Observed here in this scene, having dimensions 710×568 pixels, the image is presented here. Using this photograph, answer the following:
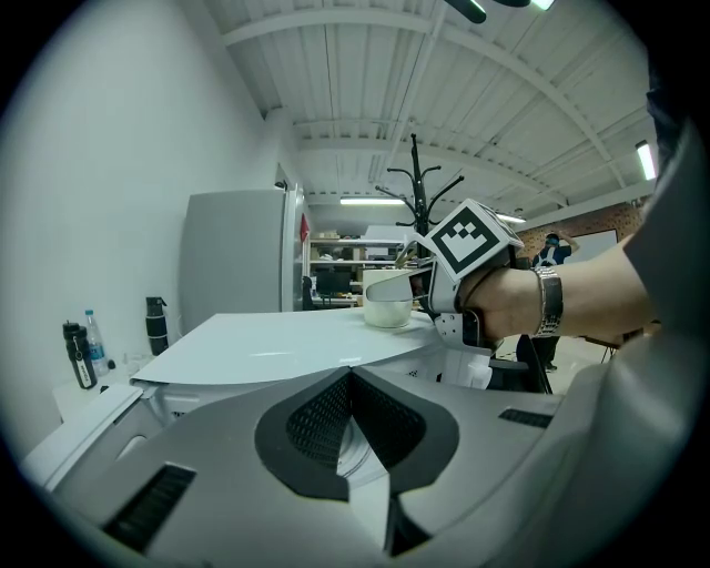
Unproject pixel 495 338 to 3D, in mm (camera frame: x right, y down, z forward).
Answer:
(154, 63, 140)

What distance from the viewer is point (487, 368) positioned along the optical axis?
196 mm

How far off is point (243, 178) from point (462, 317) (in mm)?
1634

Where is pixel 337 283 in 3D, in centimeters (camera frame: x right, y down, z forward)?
(-23.3, 6.5, 304.2)

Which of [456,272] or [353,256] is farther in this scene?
[353,256]

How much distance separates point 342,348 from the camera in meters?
0.181

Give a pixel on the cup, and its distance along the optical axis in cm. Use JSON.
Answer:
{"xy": [385, 313], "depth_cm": 24.3}

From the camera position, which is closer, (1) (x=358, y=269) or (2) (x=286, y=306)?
(2) (x=286, y=306)

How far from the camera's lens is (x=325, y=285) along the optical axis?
304.9 cm

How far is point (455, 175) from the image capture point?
7.992 feet

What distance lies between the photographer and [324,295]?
119.79 inches

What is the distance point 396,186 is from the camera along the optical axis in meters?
3.041

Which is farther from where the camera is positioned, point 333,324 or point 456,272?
point 333,324

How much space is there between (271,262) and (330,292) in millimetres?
2407

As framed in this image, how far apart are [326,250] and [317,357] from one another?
3580 millimetres

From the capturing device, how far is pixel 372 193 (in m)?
3.382

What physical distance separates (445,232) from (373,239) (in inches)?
144.48

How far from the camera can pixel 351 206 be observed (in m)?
3.671
